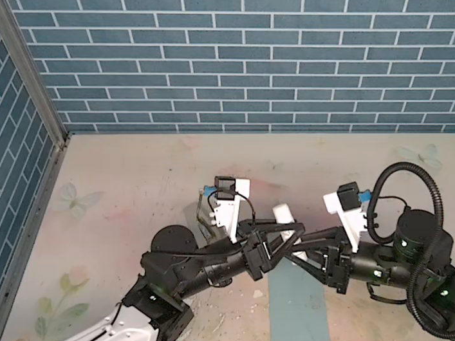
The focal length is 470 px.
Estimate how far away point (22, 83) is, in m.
1.114
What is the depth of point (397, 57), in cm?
109.3
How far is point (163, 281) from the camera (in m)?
0.585
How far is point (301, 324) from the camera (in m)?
0.919
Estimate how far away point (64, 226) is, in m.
1.067
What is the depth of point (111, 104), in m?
1.208
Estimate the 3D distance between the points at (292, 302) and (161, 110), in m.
0.606
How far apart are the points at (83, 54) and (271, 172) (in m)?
0.519
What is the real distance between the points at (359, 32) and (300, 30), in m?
0.129
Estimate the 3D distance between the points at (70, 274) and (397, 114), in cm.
87.3
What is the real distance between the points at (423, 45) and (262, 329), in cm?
71.4
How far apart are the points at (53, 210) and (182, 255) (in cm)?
63.7
